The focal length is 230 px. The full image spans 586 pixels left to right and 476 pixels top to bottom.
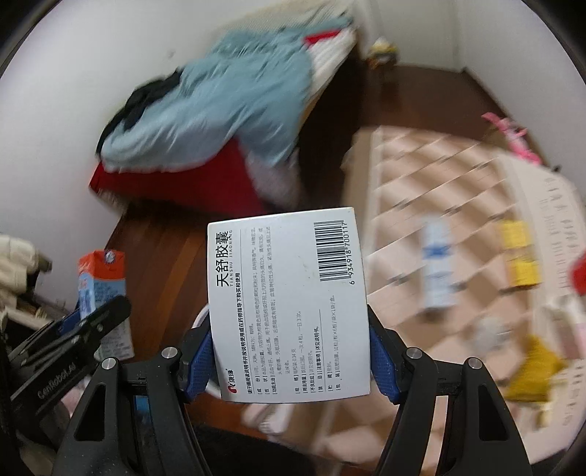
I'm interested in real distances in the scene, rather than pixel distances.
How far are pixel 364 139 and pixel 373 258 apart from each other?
0.264 meters

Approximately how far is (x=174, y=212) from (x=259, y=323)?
136.9cm

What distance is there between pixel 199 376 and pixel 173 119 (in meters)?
0.713

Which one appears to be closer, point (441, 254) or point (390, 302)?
point (441, 254)

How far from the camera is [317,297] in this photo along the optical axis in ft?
0.294

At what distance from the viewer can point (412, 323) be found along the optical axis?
8.81 inches

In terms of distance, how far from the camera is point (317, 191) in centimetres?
95.7

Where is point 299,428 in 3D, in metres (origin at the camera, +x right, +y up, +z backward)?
(0.009, -0.207, -0.200)

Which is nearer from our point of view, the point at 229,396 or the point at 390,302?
the point at 229,396

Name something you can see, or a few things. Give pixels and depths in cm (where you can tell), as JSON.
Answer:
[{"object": "yellow cloth", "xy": [531, 369]}, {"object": "white bottle", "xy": [436, 263], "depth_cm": 21.5}, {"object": "yellow packet", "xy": [520, 256]}, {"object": "white medicine box", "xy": [289, 300], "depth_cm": 9.0}, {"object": "pale checked mat", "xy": [439, 205], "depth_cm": 28.2}, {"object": "milk carton", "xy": [100, 289]}]

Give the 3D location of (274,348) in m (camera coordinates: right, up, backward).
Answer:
(-0.007, -0.041, -0.086)

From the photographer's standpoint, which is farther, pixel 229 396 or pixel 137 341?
pixel 137 341

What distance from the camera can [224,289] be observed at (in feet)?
0.303

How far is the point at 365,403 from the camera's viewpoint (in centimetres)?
19.7

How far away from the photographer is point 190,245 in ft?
3.431

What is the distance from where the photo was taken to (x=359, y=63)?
1.674 meters

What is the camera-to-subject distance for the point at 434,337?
0.206 m

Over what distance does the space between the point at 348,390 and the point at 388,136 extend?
0.450 meters
